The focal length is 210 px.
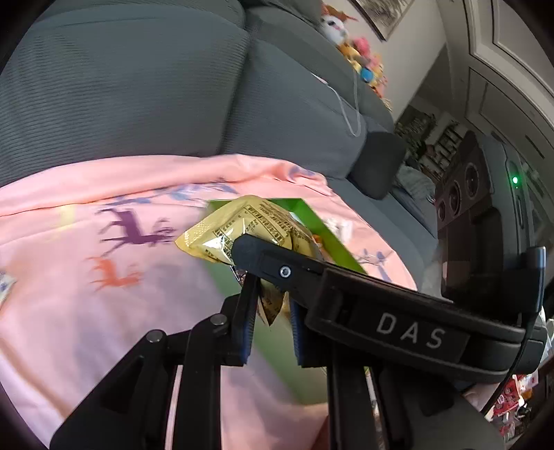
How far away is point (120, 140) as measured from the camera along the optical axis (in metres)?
0.27

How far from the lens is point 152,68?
238mm

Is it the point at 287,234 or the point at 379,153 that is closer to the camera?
the point at 287,234

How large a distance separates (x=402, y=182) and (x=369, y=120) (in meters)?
0.48

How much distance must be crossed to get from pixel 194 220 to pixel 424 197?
135.1 cm

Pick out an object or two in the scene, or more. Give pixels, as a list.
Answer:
- grey sofa seat (104, 87)
- white cable (358, 119)

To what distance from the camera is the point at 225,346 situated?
0.07 m

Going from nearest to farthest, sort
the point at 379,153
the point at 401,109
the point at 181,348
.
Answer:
1. the point at 181,348
2. the point at 379,153
3. the point at 401,109

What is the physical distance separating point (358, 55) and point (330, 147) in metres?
0.66

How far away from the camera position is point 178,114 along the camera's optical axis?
332 mm

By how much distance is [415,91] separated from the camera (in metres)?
1.43

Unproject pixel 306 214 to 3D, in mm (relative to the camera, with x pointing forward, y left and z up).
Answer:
(379, -52, 24)

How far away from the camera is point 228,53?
0.32 m

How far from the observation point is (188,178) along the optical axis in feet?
1.20

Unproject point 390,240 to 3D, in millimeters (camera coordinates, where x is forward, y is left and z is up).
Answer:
(697, -410, -47)

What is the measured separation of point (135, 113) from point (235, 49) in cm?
24.6

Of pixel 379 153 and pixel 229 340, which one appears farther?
pixel 379 153

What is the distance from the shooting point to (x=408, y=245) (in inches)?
29.40
